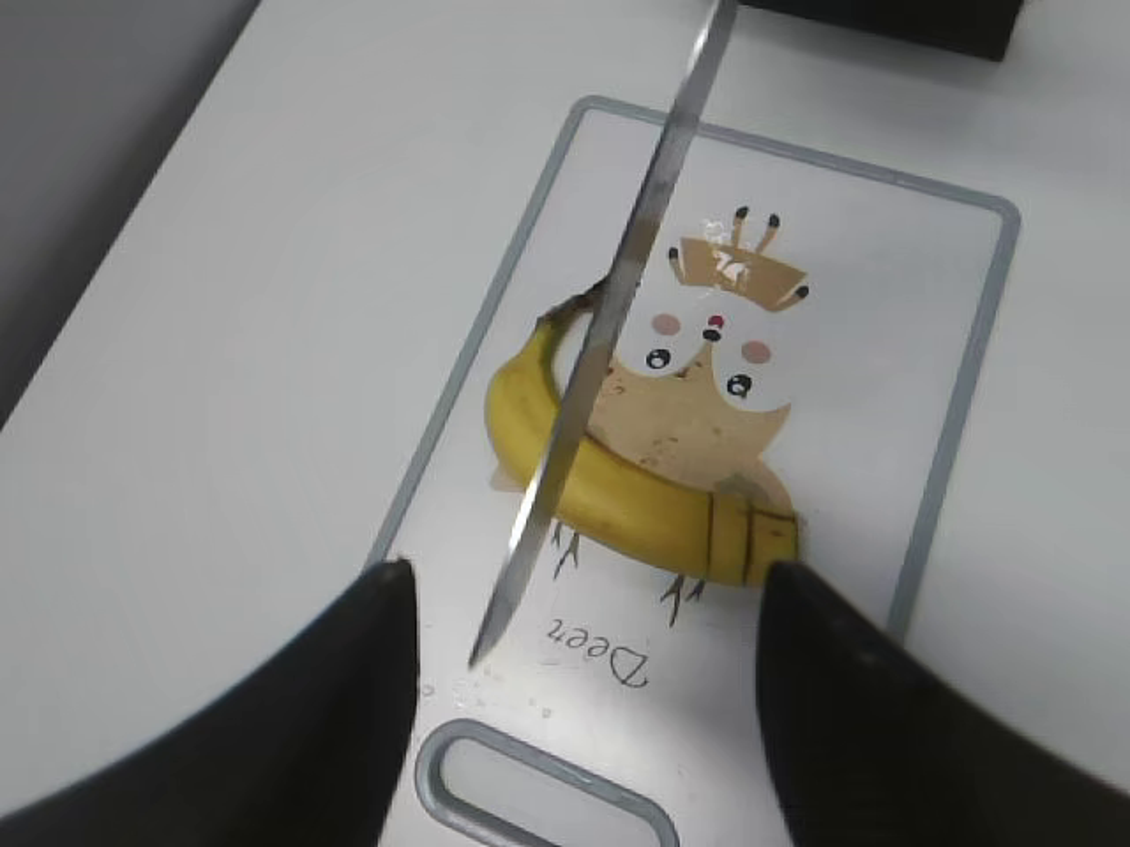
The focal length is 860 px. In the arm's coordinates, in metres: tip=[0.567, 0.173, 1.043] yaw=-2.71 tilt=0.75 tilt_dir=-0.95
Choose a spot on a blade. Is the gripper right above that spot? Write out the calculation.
Blade: at (610, 337)
Where the gripper would land: (682, 700)
Offset right in the picture: about -0.028 m
Offset up in the picture: about 0.160 m
Picture right, in the arm's axes = (cos(yaw), sin(yaw)) = (cos(-2.71), sin(-2.71)) = (-0.908, -0.418)
Picture up, in the arm's axes = (-sin(yaw), cos(yaw)) = (0.418, -0.908)
Move = offset right * picture right + offset up * picture up = -0.028 * (-0.908, -0.418) + 0.160 * (0.418, -0.908) = (0.092, -0.134) m
Goal = tip + move = (0.567, 0.173) + (0.092, -0.134) = (0.659, 0.039) m
Distance to move = sqrt(0.092^2 + (-0.134)^2) = 0.163 m
Lined up (within 0.02 m)? 0.163 >= 0.02, so no
